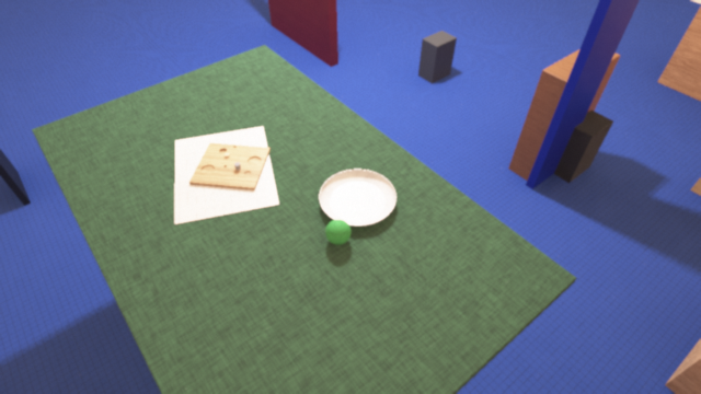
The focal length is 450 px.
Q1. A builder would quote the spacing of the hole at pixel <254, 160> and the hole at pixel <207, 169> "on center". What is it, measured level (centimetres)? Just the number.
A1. 14

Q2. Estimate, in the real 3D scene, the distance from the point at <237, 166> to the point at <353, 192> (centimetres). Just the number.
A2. 36

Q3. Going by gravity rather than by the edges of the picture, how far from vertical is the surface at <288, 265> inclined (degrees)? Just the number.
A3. 90

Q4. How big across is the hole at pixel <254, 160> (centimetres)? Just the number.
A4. 4

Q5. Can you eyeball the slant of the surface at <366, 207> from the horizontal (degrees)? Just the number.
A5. 0

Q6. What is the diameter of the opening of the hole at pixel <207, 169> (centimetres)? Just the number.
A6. 4

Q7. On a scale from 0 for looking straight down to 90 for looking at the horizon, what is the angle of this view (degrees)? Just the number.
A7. 43

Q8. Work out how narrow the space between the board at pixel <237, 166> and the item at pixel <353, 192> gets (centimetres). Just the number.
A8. 20

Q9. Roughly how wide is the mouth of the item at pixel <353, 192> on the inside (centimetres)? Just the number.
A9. 22

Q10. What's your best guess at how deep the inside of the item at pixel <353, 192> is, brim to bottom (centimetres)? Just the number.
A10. 2

